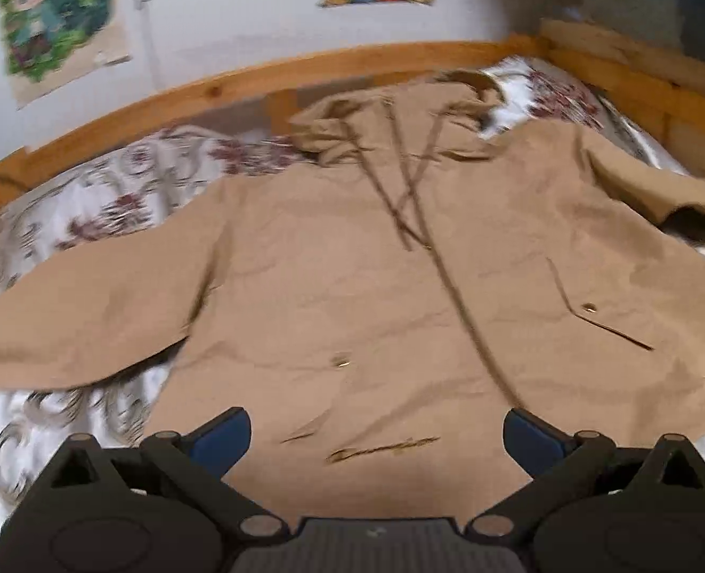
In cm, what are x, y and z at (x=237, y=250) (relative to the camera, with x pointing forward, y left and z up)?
(44.9, 13.5, 4.3)

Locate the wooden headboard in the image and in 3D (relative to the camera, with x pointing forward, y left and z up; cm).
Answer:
(203,89), at (56.9, 25.2, 33.2)

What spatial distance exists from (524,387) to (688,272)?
23.0 centimetres

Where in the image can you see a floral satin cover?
(37, 425)

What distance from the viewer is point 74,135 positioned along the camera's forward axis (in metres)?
0.530

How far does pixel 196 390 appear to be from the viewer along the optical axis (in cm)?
30.4

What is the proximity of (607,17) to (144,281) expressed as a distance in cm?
77.5

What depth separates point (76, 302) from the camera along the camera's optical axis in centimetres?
33.5

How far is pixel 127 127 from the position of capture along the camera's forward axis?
556mm

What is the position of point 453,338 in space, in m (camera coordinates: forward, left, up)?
(0.336, -0.088, -0.045)

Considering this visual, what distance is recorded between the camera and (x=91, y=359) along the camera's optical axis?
30.0 centimetres

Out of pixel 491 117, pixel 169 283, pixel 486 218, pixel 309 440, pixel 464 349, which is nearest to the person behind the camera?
pixel 309 440

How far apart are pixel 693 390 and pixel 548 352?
0.456 feet

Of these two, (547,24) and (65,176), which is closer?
(65,176)

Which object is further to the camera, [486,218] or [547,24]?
[547,24]

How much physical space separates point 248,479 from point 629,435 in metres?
0.273

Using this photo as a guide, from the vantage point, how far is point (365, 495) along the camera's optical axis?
22.4 cm

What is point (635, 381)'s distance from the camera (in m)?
0.254

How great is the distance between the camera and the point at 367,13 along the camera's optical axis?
61.2 cm
